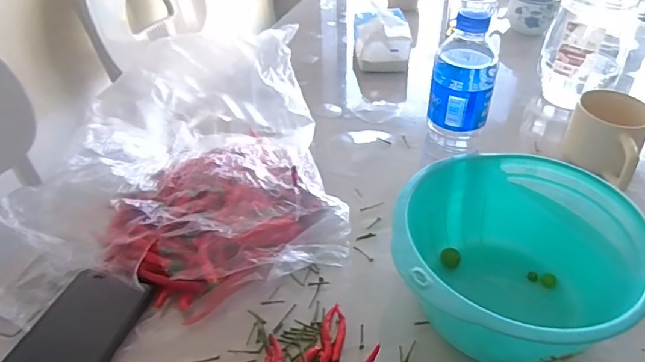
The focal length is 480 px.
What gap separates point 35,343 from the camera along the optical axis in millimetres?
428

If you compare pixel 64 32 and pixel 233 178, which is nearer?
pixel 233 178

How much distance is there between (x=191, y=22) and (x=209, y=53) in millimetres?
628

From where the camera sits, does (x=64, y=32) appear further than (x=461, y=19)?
Yes

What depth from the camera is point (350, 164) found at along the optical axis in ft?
2.090

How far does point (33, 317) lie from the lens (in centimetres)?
45.8

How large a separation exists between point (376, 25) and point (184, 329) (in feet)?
1.837

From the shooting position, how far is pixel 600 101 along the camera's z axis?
0.576m

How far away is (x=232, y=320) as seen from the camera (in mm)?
449

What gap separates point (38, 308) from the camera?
1.511ft

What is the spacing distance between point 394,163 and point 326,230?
0.647 feet

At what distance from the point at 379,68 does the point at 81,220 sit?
525 mm

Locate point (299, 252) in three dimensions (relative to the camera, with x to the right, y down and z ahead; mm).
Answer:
(-20, 64, 436)

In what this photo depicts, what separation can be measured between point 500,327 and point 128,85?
20.10 inches

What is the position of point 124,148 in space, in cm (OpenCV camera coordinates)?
(-20.2, -3.4, 52.7)

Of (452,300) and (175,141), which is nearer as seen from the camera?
(452,300)

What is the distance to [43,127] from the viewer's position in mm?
1164

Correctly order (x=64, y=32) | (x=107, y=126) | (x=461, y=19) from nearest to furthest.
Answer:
(x=461, y=19), (x=107, y=126), (x=64, y=32)

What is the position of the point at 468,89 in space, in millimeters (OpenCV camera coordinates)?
(141, -89, 448)

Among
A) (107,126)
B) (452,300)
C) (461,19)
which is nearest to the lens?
(452,300)

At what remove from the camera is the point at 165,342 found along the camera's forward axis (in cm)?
43.4

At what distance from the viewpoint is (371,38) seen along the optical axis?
800 millimetres

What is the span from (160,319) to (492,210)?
339 millimetres
